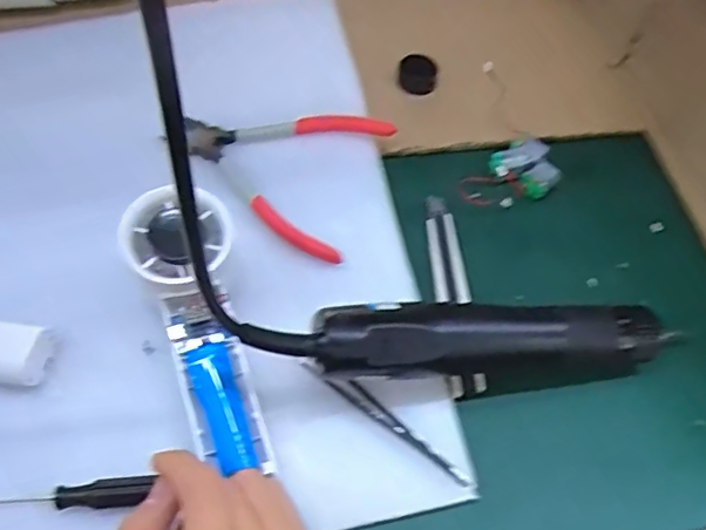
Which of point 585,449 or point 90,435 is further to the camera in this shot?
point 585,449

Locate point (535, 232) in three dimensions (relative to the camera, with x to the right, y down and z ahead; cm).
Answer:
(11.8, -2.1, 43.8)

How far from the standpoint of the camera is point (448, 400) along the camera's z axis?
0.38m

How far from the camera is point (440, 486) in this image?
1.135 feet

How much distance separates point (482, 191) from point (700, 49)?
16.6cm

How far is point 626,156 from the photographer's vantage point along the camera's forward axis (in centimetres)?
48.6

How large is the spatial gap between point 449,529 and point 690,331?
0.648ft

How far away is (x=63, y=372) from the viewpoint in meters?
0.37

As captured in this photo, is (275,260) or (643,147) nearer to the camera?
(275,260)

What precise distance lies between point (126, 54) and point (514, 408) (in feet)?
1.10

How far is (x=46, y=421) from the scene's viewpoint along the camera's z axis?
355 millimetres

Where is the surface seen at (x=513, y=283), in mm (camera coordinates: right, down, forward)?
(99, 11, 415)

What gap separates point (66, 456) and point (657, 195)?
1.336 feet

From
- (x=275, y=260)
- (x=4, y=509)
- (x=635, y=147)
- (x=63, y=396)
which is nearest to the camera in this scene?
(x=4, y=509)

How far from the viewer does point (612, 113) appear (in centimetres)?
53.3

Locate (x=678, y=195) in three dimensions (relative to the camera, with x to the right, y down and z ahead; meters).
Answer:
(0.229, -0.049, 0.473)

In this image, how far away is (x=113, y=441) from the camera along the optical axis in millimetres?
346

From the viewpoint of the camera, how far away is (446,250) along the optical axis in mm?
431

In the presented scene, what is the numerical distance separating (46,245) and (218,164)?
120 mm

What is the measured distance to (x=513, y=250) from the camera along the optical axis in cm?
42.6

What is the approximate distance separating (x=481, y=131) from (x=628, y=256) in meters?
0.13

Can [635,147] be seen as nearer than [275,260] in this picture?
No

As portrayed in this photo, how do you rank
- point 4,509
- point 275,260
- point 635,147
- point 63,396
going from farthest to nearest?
point 635,147 → point 275,260 → point 63,396 → point 4,509
